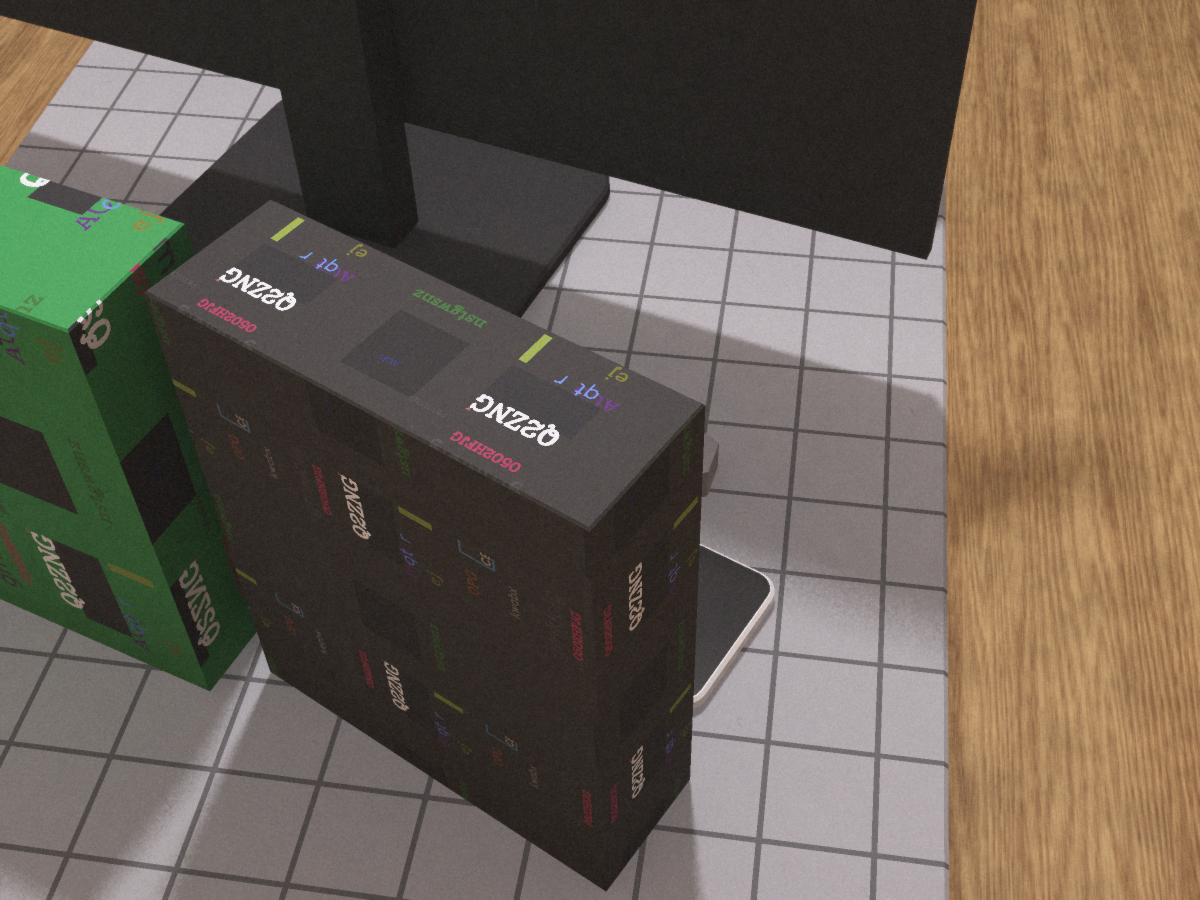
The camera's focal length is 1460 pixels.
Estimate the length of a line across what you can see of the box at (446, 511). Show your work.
Actual size ≈ 21.7 cm
Endpoints: (152, 318), (693, 673)
Size in pixels = √((693 - 152)² + (673 - 318)²) = 647 px
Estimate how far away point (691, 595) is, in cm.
48.0
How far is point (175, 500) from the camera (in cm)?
53.9
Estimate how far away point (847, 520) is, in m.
0.661
